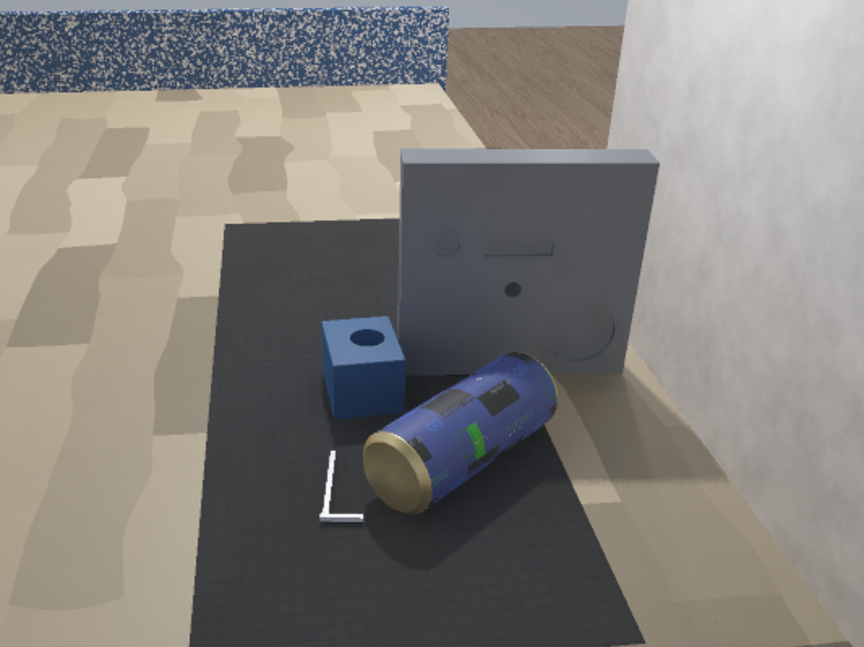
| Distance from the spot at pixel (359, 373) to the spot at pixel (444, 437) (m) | 0.103 |
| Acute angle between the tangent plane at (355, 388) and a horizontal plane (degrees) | 90 |
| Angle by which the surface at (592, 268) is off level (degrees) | 90 |
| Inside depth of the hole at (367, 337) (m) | 0.011 |
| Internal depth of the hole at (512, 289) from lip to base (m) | 0.012 |
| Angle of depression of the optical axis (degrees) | 29 |
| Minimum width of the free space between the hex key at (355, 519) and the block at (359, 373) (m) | 0.041 |
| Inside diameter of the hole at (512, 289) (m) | 0.012 |
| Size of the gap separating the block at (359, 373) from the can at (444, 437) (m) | 0.037 |
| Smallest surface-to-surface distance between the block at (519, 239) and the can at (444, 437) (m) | 0.041 |
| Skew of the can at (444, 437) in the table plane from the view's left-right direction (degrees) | 49 |
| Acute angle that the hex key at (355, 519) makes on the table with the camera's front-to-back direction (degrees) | 2 |
